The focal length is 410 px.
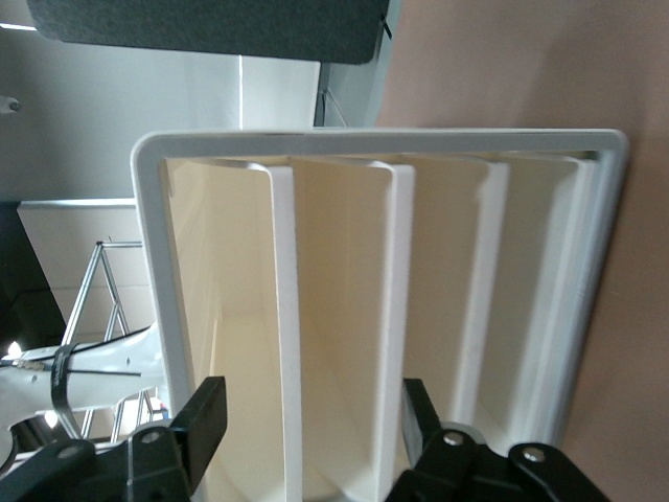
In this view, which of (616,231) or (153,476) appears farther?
(616,231)

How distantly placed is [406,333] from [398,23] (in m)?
0.515

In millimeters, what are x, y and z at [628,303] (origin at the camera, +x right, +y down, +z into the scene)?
(193, 32, 266)

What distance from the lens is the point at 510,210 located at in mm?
264

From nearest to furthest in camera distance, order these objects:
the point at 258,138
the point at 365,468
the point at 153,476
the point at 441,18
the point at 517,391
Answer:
the point at 153,476
the point at 258,138
the point at 365,468
the point at 517,391
the point at 441,18

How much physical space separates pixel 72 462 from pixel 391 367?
18.9cm

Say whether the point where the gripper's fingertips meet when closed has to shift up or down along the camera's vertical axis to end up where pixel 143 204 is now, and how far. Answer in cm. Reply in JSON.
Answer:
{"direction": "up", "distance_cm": 8.7}

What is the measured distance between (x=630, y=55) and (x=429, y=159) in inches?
6.23

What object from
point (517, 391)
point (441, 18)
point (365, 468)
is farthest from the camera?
point (441, 18)

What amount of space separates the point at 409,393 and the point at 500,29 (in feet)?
1.232

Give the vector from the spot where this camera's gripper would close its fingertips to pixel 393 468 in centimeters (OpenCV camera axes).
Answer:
(5.1, 9.3, 13.1)

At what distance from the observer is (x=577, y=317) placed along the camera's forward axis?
0.951 feet

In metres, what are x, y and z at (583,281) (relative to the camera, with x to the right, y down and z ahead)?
(0.172, 0.019, 0.282)

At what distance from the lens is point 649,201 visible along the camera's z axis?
0.820ft

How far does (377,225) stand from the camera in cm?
23.7

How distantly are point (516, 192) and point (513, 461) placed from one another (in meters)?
0.197

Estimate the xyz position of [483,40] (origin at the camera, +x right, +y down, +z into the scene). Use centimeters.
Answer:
(14.7, -21.7, 40.5)

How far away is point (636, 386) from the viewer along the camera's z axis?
26.3 cm

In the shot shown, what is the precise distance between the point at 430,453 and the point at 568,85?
0.310 meters

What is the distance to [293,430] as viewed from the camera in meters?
0.248

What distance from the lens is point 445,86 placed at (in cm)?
47.6

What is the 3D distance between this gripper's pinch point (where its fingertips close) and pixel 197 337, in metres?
0.118

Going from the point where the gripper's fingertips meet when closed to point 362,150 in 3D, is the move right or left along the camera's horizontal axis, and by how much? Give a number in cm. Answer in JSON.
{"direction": "right", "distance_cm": 2.3}

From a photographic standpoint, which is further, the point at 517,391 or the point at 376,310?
the point at 517,391

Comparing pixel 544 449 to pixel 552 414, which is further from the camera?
pixel 552 414

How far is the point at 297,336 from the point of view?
22.8cm

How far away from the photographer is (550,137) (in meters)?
0.242
